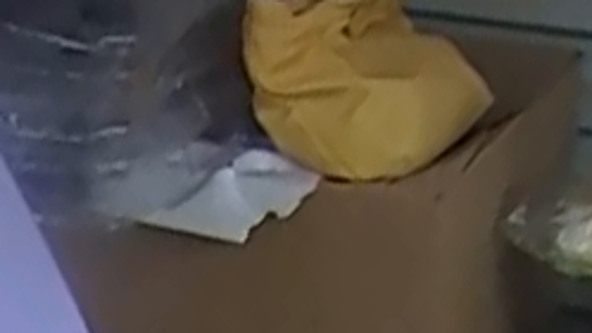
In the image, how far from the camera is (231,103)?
75.2 cm

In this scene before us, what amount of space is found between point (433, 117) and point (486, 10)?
0.786 ft

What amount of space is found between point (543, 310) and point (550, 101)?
294 mm

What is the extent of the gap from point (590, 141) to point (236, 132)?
0.39 metres

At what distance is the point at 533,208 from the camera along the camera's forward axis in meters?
0.79

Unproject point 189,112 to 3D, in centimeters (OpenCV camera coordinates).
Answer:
(-5.6, -2.8, 71.0)

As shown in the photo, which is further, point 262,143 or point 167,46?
point 262,143

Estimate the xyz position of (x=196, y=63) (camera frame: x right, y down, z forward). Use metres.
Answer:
(-0.052, -0.054, 0.710)

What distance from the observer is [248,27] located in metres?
0.73

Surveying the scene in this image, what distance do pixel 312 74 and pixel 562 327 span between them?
444 millimetres

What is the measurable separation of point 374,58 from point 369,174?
3.52 inches

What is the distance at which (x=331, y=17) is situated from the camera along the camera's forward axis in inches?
30.10

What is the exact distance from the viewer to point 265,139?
2.477 ft

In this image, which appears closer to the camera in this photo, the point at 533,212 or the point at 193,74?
the point at 193,74

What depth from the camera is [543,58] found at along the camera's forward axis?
0.92 meters

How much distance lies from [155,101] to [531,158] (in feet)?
0.81

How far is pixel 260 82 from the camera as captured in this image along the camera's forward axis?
744 mm

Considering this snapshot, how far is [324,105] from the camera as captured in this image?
2.419ft

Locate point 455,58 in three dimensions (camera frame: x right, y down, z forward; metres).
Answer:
(0.097, -0.066, 0.825)

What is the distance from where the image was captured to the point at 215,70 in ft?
2.43
